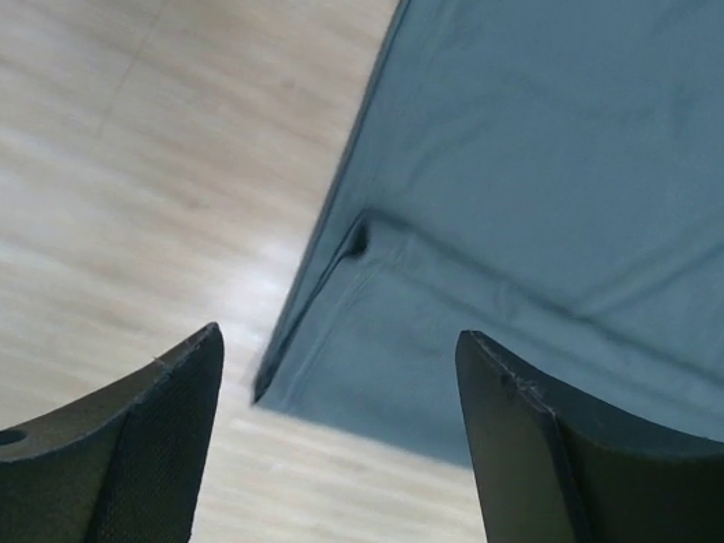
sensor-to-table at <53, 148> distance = 232 mm
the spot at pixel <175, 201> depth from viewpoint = 249 mm
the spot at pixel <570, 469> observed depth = 76 mm
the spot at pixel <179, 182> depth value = 247 mm
